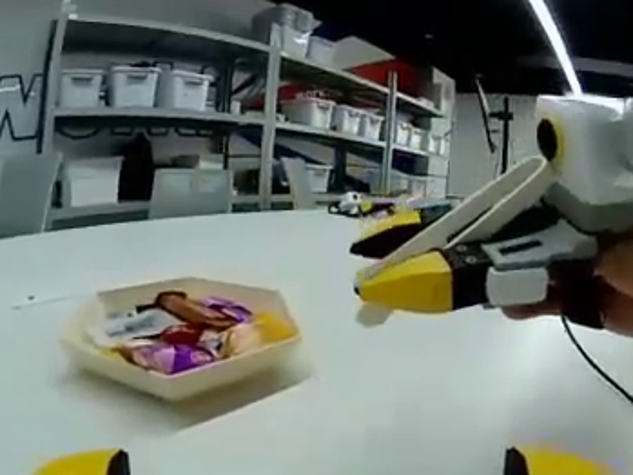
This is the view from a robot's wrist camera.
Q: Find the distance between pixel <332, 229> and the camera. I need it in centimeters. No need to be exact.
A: Looks like 109 cm.
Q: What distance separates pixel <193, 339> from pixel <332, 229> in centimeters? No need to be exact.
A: Best guess: 83 cm.
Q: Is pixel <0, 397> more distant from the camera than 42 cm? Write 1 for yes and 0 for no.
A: 0
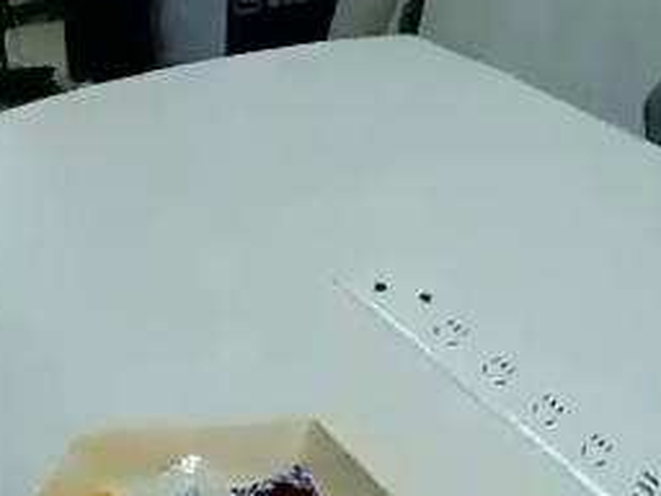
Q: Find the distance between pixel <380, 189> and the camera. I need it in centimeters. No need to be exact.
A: Looks like 49 cm.
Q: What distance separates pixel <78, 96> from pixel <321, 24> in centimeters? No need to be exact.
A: Best guess: 183 cm.
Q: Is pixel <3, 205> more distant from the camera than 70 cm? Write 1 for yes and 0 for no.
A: 0
